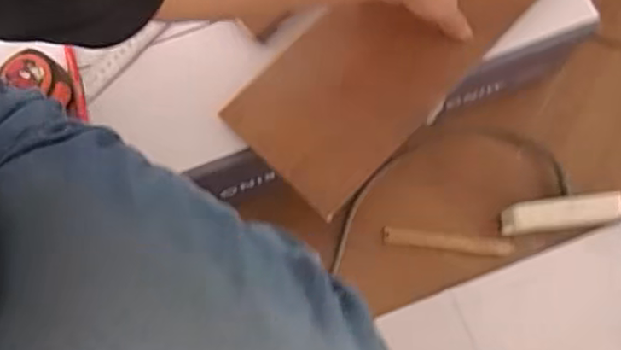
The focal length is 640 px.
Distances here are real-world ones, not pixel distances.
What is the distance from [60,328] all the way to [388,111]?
15.31 inches

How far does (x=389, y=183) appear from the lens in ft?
2.584

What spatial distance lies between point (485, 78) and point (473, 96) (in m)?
0.032

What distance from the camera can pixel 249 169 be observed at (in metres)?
0.670

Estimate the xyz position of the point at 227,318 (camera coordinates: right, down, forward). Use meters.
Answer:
(-0.040, 0.069, 0.308)

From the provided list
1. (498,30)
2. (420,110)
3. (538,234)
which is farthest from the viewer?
(538,234)

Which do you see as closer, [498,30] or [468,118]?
[498,30]

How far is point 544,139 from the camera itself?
838 millimetres

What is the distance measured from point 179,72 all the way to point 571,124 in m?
0.504

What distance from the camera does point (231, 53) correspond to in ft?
2.189

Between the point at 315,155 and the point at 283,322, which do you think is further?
the point at 315,155

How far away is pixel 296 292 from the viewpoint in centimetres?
33.5

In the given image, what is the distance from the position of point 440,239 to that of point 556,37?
0.266 meters

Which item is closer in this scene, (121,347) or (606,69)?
(121,347)

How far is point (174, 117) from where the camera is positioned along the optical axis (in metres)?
0.661

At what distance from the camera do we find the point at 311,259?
37.6cm

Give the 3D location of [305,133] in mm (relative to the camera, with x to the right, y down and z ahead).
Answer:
(-5, -41, 629)

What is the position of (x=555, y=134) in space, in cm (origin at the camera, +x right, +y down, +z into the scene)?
(31.9, -5.3, 83.5)

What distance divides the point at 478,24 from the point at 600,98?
9.52 inches

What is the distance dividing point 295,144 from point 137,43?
20.6 centimetres

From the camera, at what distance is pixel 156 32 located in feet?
2.210

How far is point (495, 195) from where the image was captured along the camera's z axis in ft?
2.578

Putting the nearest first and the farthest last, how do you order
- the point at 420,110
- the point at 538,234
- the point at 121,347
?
1. the point at 121,347
2. the point at 420,110
3. the point at 538,234
